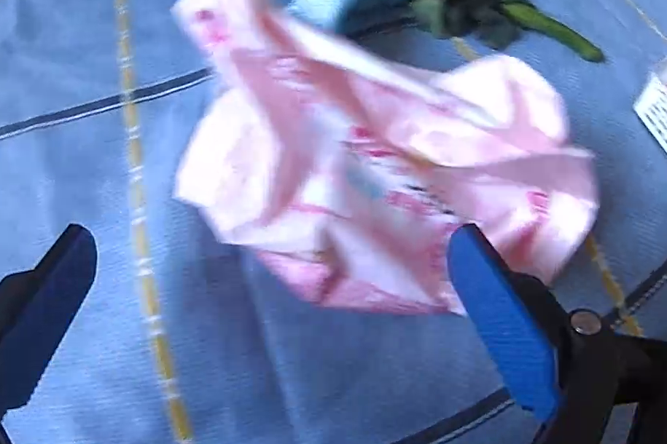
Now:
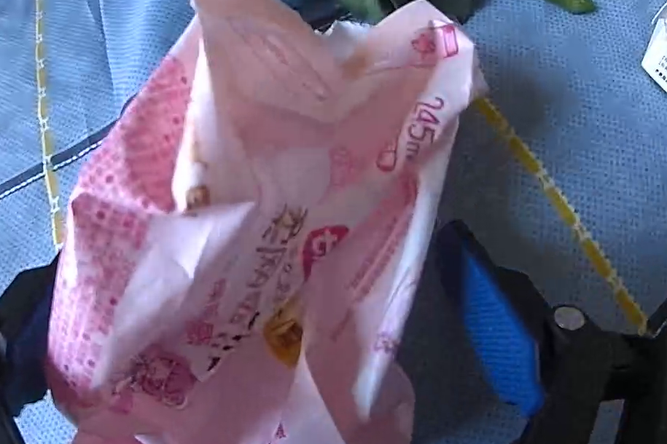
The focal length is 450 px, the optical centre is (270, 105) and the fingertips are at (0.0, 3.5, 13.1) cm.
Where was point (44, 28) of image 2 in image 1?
out of view
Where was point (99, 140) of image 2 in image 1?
[187, 82]
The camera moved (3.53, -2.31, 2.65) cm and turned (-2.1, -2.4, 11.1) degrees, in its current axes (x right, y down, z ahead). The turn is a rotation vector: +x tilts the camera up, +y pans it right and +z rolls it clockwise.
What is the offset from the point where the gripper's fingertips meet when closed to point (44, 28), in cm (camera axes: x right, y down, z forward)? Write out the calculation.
Same point in image 1: out of view, so can't triangulate
Depth ≈ 21.6 cm
Right of the camera ≈ -12.1 cm
Down from the camera ≈ -4.1 cm
Offset = (right, down, depth) - fingertips = (-12.1, -4.1, 21.6) - (0.0, 3.5, 13.1) = (-12.1, -7.6, 8.5) cm
Between the fingers? no
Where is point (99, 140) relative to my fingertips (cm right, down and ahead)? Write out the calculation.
Same point in image 1: (187, 82)
Lens distortion: too large to triangulate
Depth ≈ 16.5 cm
Right of the camera ≈ -6.6 cm
Down from the camera ≈ 1.3 cm
Offset = (right, down, depth) - fingertips = (-6.6, 1.3, 16.5) - (0.0, 3.5, 13.1) = (-6.6, -2.2, 3.4) cm
Between the fingers? no
